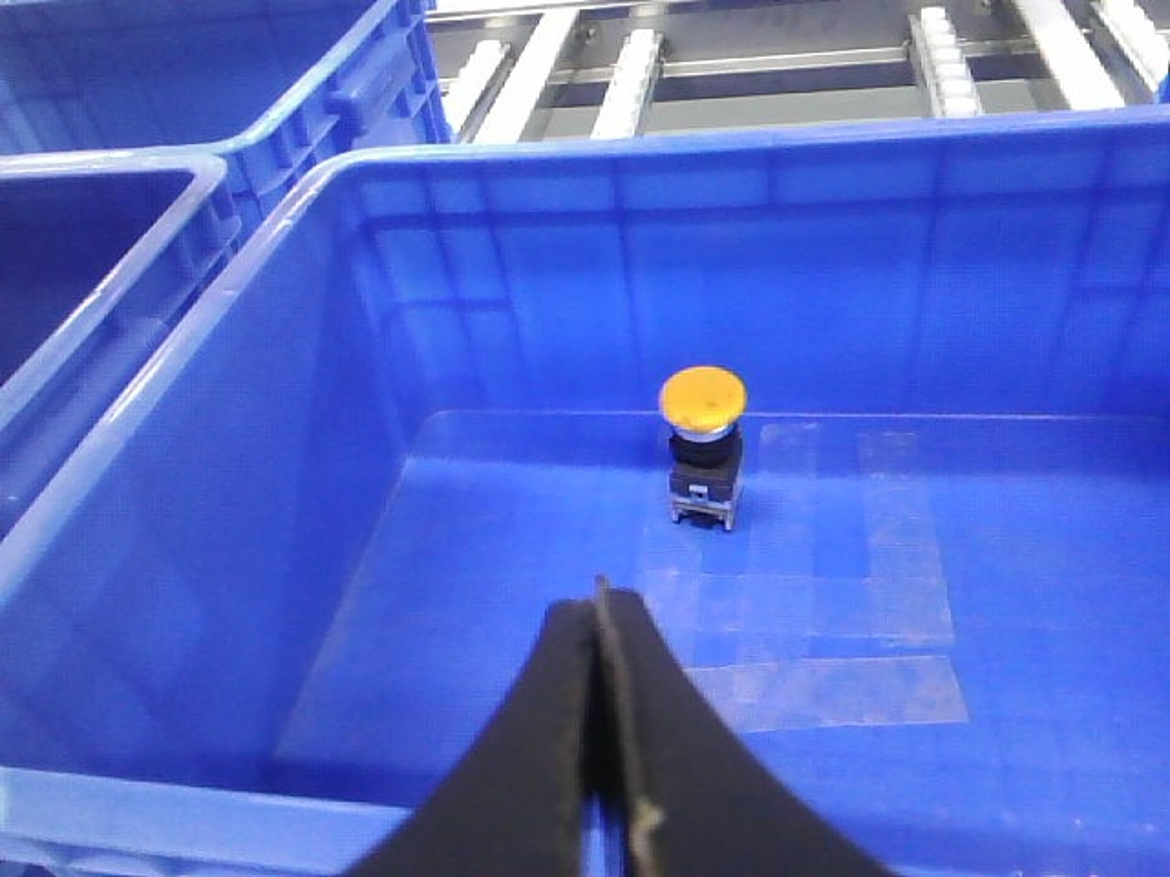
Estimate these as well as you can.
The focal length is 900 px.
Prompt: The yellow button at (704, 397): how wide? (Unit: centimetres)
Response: Around 3.7 centimetres

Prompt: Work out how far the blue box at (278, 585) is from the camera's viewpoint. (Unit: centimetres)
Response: Around 38.0 centimetres

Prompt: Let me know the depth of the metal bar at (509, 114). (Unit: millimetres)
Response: Around 811 millimetres

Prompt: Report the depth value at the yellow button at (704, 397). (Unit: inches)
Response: Around 15.6 inches

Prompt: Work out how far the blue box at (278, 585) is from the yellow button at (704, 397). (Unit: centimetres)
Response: Around 19.9 centimetres

